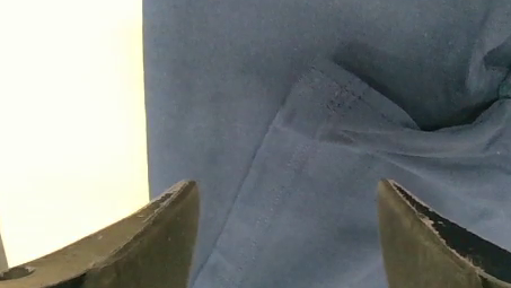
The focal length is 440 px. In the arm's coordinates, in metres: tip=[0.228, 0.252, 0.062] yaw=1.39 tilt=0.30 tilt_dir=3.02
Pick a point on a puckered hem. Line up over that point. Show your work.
Puckered hem: pixel (315, 99)
Spot straight below the gripper: (290, 118)
Offset right in the image ≈ 0.011 m
Offset up in the image ≈ 0.009 m
Image right, in the arm's axes = (cos(yaw), sin(yaw)) = (cos(1.39), sin(1.39)) = (0.180, 0.984)
Image up, in the arm's axes = (-sin(yaw), cos(yaw)) = (-0.984, 0.180)
Move = offset right · image right + offset up · image up = 0.011 · (0.180, 0.984) + 0.009 · (-0.984, 0.180) = (-0.007, 0.012) m
New position = tip + move = (0.228, 0.252) + (-0.007, 0.012) = (0.221, 0.264) m
Distance to move = √((-0.007)² + 0.012²) = 0.014 m
Lined up to begin with (within 0.02 m)? 0.014 < 0.02, so yes
